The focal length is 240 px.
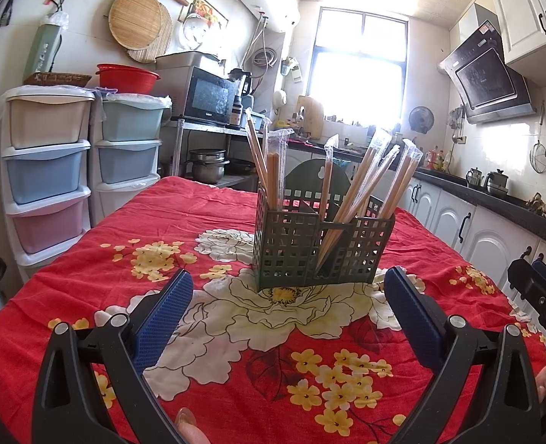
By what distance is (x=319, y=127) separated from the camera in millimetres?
2344

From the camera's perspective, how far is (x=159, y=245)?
325mm

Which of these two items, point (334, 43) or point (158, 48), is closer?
point (158, 48)

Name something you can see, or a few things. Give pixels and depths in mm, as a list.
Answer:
- dark green utensil caddy (320, 248): 285 mm
- bench (224, 351): 182 mm

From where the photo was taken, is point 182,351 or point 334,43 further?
point 334,43

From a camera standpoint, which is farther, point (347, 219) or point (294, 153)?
point (294, 153)

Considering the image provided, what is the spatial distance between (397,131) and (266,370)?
260.2cm

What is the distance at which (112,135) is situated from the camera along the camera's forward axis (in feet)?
2.18

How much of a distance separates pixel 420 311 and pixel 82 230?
0.95 m

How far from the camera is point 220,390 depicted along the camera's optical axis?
14.2 centimetres

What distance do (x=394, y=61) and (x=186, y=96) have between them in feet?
8.04

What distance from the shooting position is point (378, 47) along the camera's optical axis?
1995 millimetres

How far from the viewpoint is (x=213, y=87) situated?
1068 mm

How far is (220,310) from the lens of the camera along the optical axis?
0.760ft

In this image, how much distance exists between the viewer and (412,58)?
6.045 ft

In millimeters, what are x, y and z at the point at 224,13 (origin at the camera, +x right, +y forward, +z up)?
(-428, 1325, 1678)

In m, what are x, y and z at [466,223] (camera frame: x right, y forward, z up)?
(0.770, 0.706, -0.018)

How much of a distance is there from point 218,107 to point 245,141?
93.8cm
